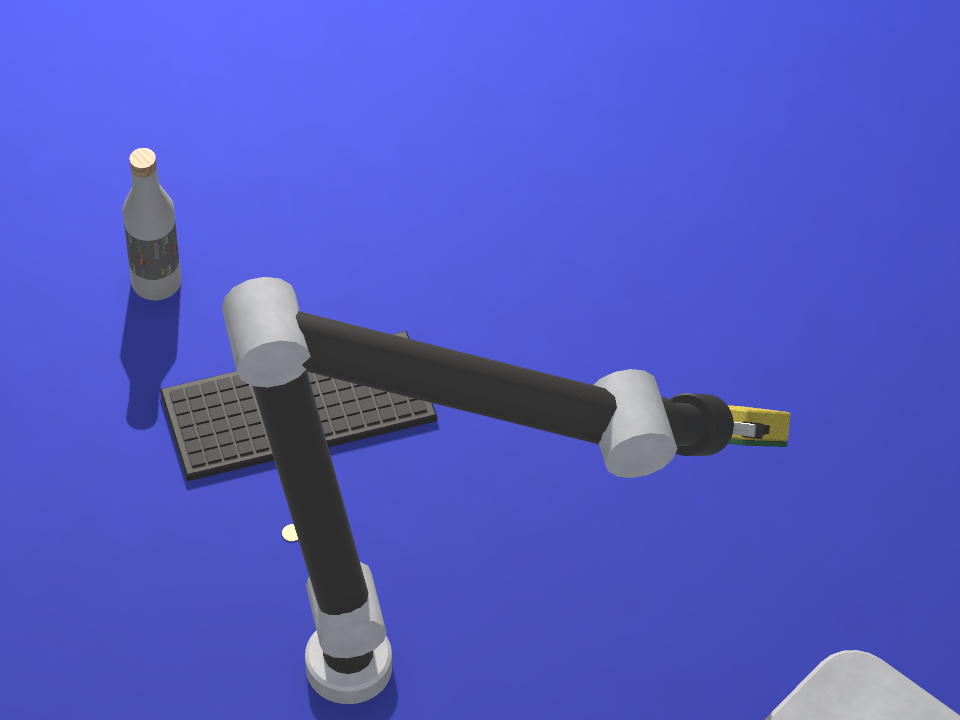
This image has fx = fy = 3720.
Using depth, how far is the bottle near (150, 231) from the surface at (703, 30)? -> About 0.81 m apart.
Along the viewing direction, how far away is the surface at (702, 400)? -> Depth: 3.79 m.
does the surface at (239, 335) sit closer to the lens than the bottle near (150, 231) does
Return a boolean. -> true
